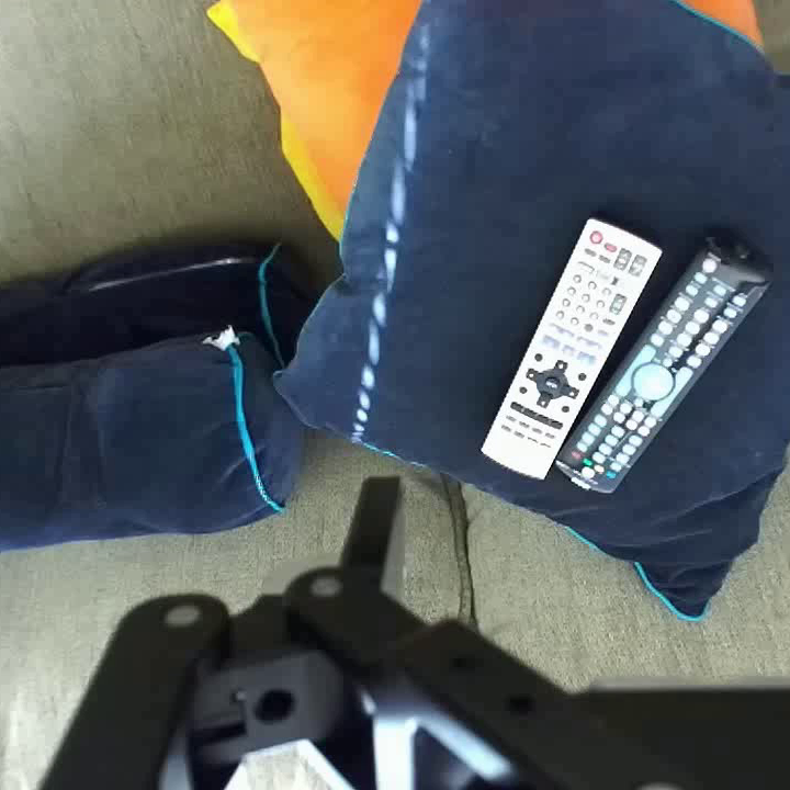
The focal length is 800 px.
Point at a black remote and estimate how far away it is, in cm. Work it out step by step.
Location: (667, 362)
Opposite edges: (574, 482), (746, 252)
Apparent span = sqrt((746 - 574)^2 + (482 - 252)^2) = 287 px
True span: about 19.9 cm
Distance from the camera = focal length * true span / apparent span = 800 * 19.9 / 287 = 55.5 cm
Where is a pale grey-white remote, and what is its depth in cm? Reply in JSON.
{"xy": [572, 346], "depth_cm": 54.3}
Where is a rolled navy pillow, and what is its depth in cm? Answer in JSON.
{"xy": [6, 460], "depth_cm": 65.2}
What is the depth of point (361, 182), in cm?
57.9
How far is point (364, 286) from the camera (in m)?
0.58
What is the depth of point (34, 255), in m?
0.84
